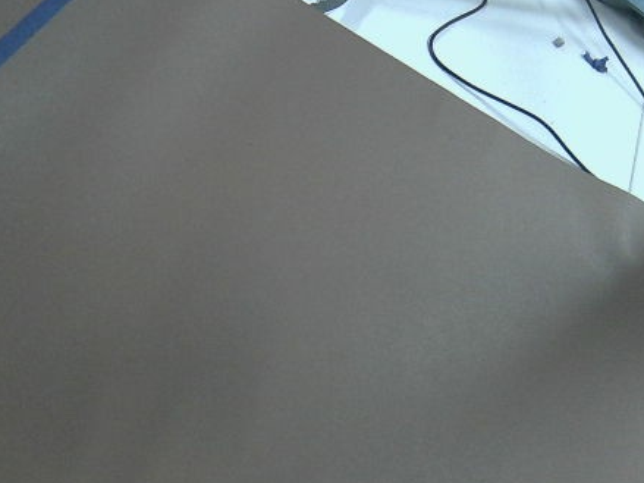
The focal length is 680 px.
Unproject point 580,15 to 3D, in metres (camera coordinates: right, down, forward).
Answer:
(0.262, -0.229, 0.728)

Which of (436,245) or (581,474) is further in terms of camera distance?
(436,245)

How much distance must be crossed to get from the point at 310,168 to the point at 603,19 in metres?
0.523

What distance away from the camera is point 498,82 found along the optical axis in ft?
2.048

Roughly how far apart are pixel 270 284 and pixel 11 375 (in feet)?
0.383

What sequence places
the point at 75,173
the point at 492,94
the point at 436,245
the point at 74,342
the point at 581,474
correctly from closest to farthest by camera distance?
the point at 74,342
the point at 75,173
the point at 581,474
the point at 436,245
the point at 492,94

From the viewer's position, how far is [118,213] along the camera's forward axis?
0.298 m

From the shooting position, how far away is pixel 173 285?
0.291 metres

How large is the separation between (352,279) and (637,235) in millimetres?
196

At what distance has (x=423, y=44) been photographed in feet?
2.007

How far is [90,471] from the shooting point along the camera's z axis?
241 mm

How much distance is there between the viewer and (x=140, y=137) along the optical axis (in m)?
0.322

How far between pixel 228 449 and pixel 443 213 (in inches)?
6.99

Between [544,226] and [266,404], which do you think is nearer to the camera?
[266,404]

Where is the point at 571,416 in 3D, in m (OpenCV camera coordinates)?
(0.121, 0.085, 0.337)

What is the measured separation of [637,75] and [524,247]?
42.3 centimetres

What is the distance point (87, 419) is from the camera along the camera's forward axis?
250mm

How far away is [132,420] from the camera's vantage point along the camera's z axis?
0.841 feet

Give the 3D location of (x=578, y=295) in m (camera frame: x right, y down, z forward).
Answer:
(0.139, 0.030, 0.380)

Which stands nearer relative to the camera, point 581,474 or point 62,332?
point 62,332

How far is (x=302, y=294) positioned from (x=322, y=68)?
144mm

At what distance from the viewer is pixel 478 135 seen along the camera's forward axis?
1.357 ft

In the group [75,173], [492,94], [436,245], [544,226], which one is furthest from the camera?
[492,94]
